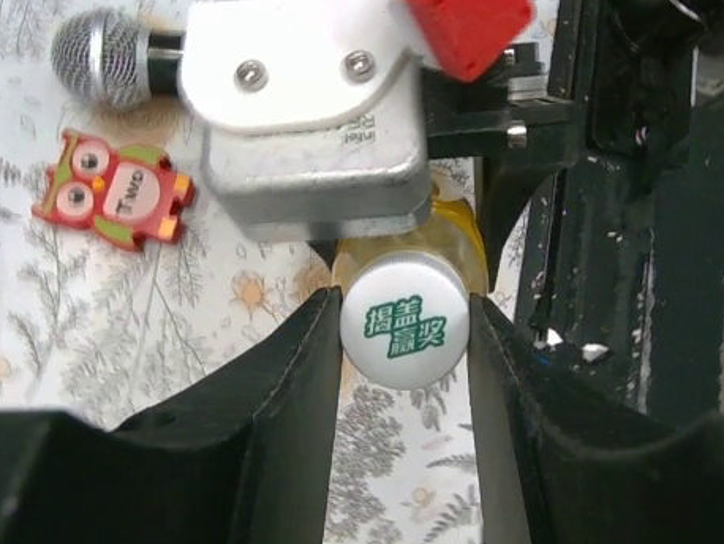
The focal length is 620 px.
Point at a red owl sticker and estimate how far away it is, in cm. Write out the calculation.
Location: (124, 193)
Edge pixels: (53, 166), (179, 212)
Span in the image = √((179 - 53)² + (212 - 166)²) = 134 px
Actual span ≈ 6.6 cm
Distance from the camera = focal length · actual span / span in the image = 620 · 6.6 / 134 = 30.5 cm
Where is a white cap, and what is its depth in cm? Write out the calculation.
Location: (403, 317)
Edge pixels: (404, 252), (404, 389)
Span in the image = 389 - 252 = 137 px
Actual span ≈ 3.2 cm
Distance from the camera = focal length · actual span / span in the image = 620 · 3.2 / 137 = 14.5 cm
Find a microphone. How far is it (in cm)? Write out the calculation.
Location: (116, 64)
Edge pixels: (111, 108), (119, 11)
Span in the image = √((119 - 111)² + (108 - 11)²) = 97 px
Actual span ≈ 4.8 cm
Distance from the camera = focal length · actual span / span in the image = 620 · 4.8 / 97 = 30.7 cm
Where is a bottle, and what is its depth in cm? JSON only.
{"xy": [408, 285], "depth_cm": 14.0}
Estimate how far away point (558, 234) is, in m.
0.389
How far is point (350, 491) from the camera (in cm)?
33.0
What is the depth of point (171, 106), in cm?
34.9
